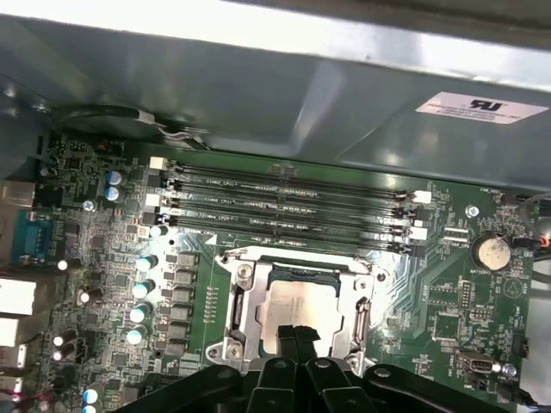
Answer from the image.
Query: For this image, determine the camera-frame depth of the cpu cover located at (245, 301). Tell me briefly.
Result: About 19.6 centimeters from the camera.
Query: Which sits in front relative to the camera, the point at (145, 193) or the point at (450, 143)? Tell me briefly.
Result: Looks like the point at (450, 143).
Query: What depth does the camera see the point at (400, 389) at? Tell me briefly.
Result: 10.0 centimeters or so.
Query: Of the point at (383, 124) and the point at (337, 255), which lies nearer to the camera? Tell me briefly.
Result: I'd say the point at (383, 124).
